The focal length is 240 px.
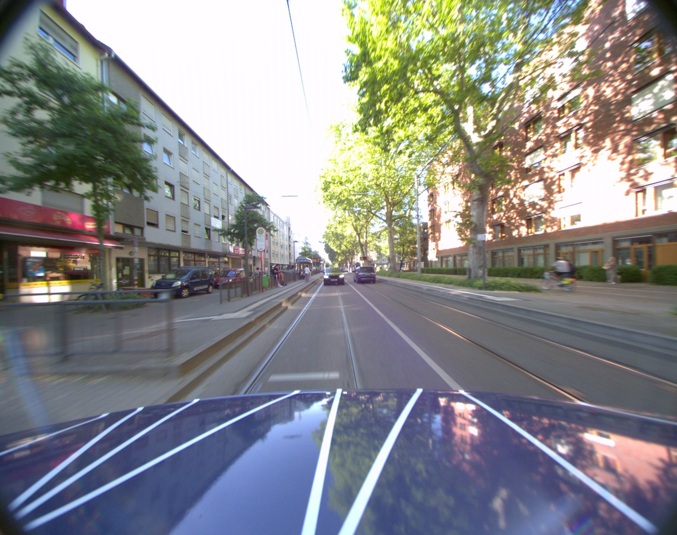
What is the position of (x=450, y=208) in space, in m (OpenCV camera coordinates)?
(18.04, -10.01, 38.90)

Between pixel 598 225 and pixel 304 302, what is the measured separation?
21681 millimetres

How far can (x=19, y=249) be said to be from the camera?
10395 mm

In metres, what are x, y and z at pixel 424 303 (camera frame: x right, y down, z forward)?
(3.96, 1.54, 11.10)

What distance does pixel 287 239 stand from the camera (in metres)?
69.9

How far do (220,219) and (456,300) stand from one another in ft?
92.2

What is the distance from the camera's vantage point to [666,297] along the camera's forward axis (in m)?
9.94

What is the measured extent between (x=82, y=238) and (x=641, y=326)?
20918 millimetres

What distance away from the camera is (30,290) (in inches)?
422

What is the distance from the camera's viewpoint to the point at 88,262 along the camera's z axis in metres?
13.7

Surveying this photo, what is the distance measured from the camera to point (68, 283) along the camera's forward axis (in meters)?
12.3

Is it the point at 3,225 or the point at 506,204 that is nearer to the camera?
the point at 3,225

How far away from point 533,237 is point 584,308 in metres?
19.5

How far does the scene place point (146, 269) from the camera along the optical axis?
17273 mm

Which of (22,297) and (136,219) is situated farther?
(136,219)

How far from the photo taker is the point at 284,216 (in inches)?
2865

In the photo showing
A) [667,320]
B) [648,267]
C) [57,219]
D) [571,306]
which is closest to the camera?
[667,320]

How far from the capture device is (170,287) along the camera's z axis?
1328cm

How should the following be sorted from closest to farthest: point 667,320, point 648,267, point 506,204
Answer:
point 667,320 < point 648,267 < point 506,204

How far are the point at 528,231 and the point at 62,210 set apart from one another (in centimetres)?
3468

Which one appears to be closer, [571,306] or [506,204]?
[571,306]

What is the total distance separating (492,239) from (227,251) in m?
32.9

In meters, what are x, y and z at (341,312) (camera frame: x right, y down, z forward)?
(0.07, 1.67, 9.47)
